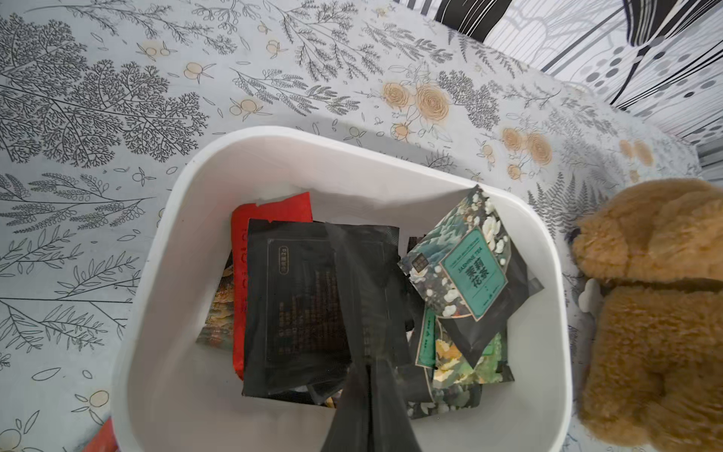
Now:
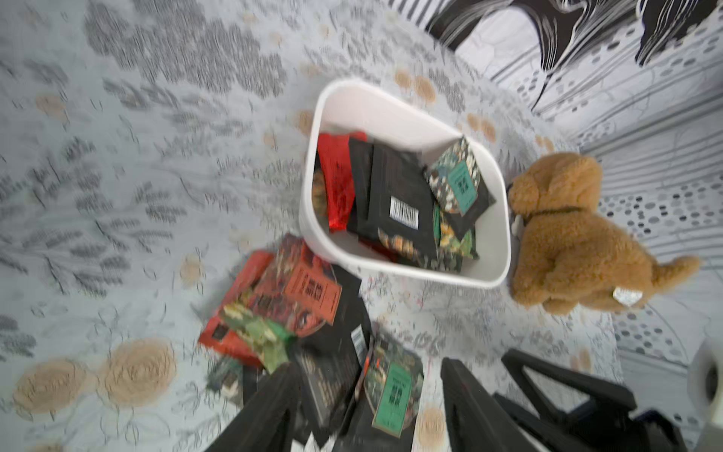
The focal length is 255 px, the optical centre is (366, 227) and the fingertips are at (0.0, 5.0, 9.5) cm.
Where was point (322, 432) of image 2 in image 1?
out of view
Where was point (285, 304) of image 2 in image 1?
out of view
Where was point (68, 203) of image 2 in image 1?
out of view
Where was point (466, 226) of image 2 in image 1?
[487, 333]
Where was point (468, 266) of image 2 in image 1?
[493, 395]
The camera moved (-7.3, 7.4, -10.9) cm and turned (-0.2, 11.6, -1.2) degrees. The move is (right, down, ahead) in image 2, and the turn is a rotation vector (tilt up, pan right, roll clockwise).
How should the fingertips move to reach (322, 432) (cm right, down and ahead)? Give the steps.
Same point in image 1: out of view, so can't triangulate
Depth by eye ≈ 19.8 cm
Right of the camera ≈ -3.5 cm
Down from the camera ≈ 14.9 cm
From the fingertips = (right, down, depth) − fingertips = (-3.5, 14.9, 19.8) − (0.0, 5.0, 9.5) = (-3.5, 9.9, 10.3) cm
Would the fingertips close on that exact spot? no
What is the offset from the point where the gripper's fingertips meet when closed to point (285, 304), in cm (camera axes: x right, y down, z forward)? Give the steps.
Same point in image 1: out of view, so can't triangulate
Depth by eye ≈ 20.2 cm
Right of the camera ≈ -6.4 cm
Down from the camera ≈ 5.7 cm
From the fingertips = (right, down, depth) − fingertips = (-6.4, 5.7, 20.2) − (0.0, 5.0, 9.5) = (-6.4, 0.7, 10.7) cm
Would the fingertips close on that exact spot? no
